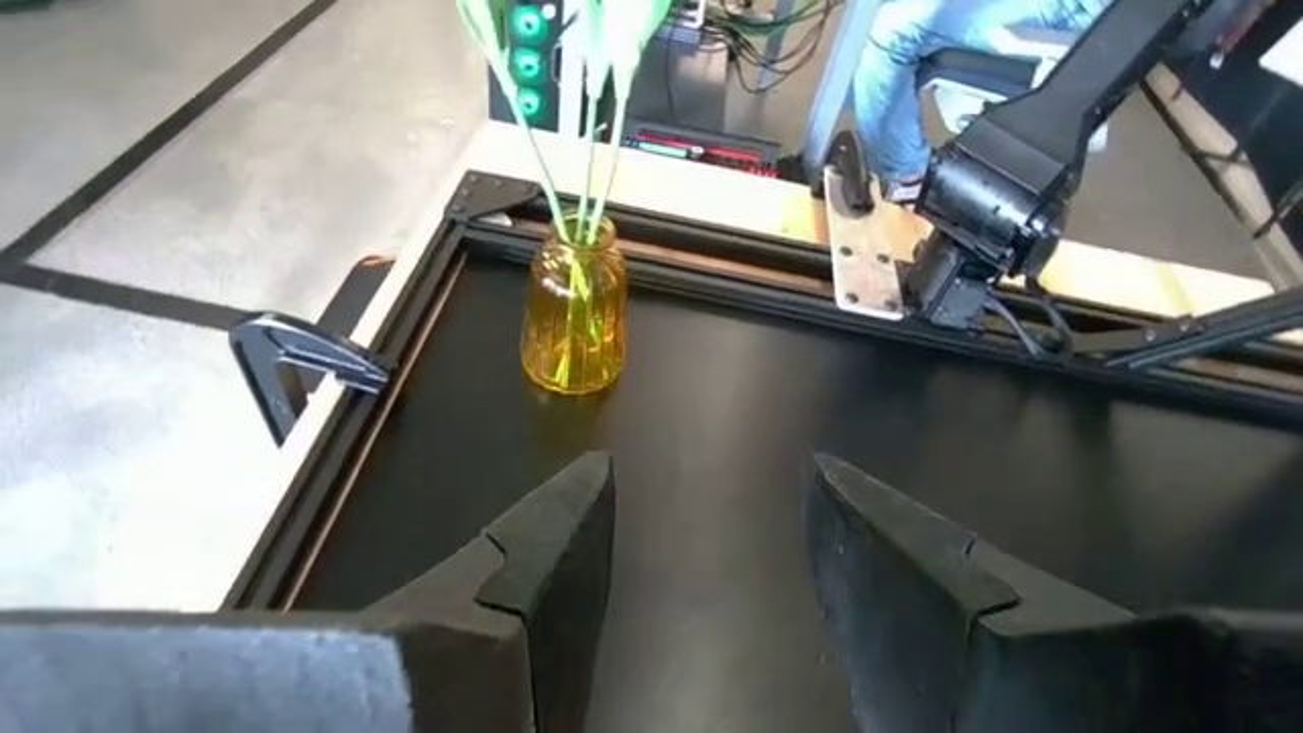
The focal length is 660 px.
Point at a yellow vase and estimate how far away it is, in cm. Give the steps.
Position in the image: (573, 334)
Opposite edges: (528, 307), (626, 307)
Size in the image = 626 - 528 = 98 px
Actual size: about 5.7 cm
Depth = focal length * actual size / size in the image = 660 * 5.7 / 98 = 38.4 cm
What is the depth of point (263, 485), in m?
0.34
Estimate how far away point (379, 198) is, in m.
1.91
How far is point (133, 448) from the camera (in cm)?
129.9
